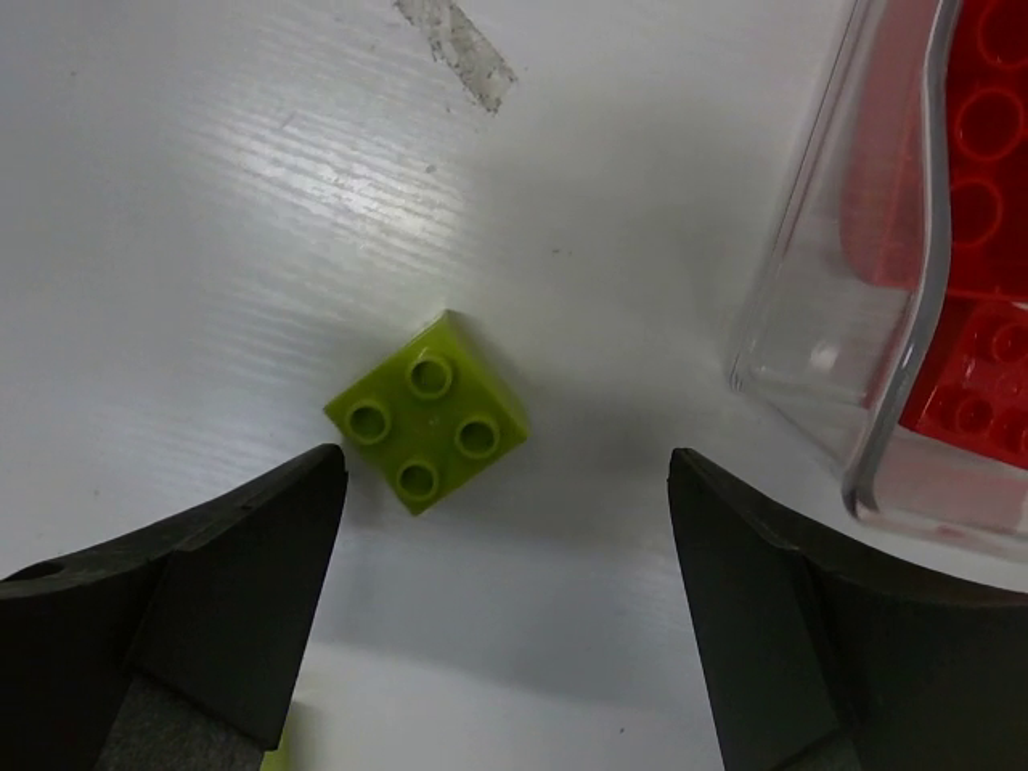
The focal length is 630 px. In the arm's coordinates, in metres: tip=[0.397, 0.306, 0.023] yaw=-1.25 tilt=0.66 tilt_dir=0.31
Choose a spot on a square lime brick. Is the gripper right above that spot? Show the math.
Square lime brick: at (434, 416)
Where the gripper would land: (504, 453)
Gap right in the image: about -0.014 m
Gap up in the image: about 0.015 m
Image right, in the arm's axes = (cos(yaw), sin(yaw)) = (cos(-1.25), sin(-1.25)) = (0.315, -0.949)
Image up, in the arm's axes = (-sin(yaw), cos(yaw)) = (0.949, 0.315)
Move = gap right * image right + gap up * image up = -0.014 * (0.315, -0.949) + 0.015 * (0.949, 0.315) = (0.010, 0.018) m
New position = tip + move = (0.397, 0.306) + (0.010, 0.018) = (0.407, 0.324) m
Distance to move = sqrt(0.010^2 + 0.018^2) = 0.021 m
Lined up (within 0.02 m)? 0.021 >= 0.02, so no
